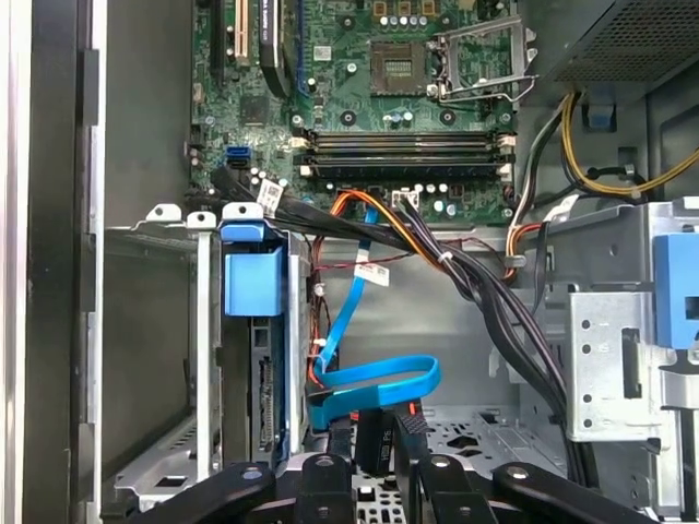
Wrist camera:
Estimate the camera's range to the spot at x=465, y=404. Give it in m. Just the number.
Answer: 0.336
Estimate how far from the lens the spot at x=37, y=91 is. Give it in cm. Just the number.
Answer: 17.0
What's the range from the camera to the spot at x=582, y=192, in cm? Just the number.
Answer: 32.6
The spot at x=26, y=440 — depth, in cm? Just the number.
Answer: 16.6
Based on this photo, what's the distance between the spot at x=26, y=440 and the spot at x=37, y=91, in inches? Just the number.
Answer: 5.4
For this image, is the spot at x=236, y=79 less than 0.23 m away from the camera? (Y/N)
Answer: N
